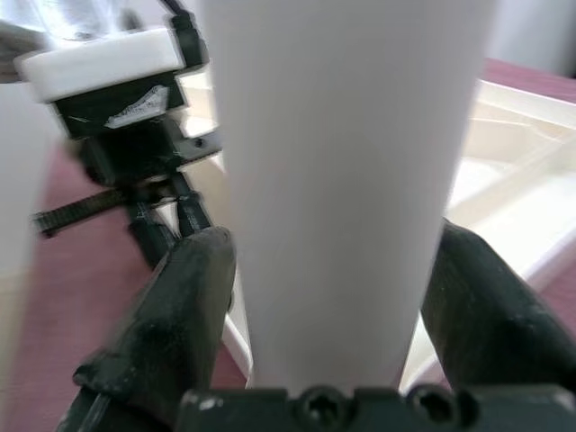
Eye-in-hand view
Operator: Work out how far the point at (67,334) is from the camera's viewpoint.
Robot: ~221 millimetres
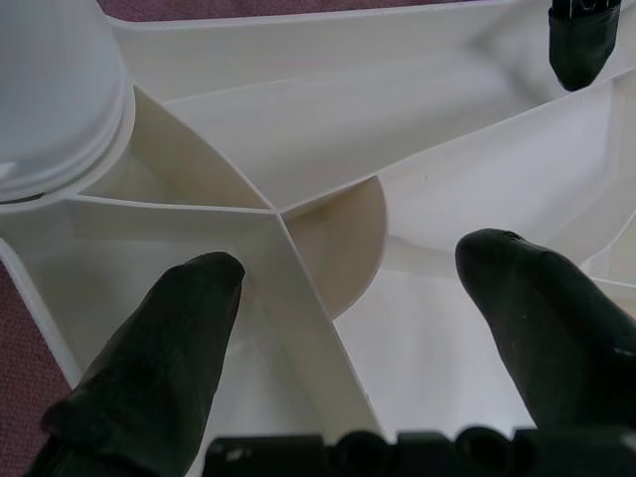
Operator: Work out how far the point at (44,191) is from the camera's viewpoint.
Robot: ~89 millimetres
